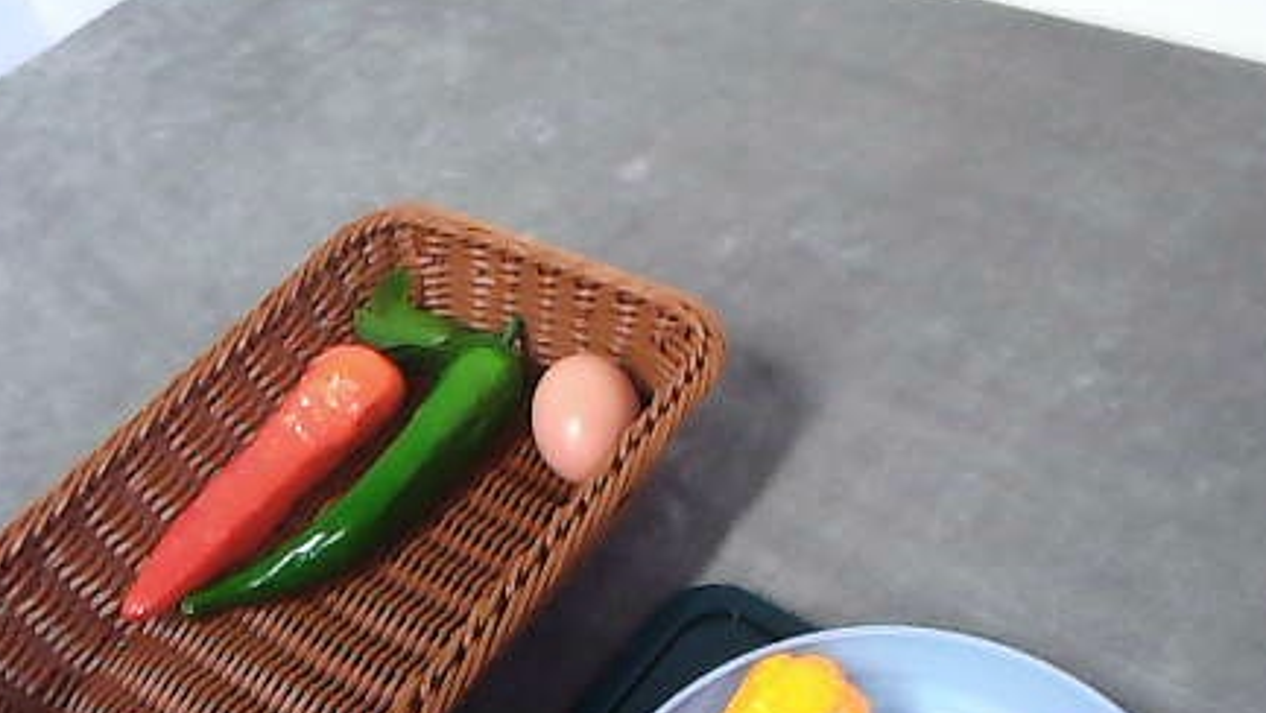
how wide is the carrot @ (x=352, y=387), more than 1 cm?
yes
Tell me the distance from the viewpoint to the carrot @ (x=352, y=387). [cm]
52.7
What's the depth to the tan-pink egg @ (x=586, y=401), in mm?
501
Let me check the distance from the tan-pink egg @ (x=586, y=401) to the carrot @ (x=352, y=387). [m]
0.099
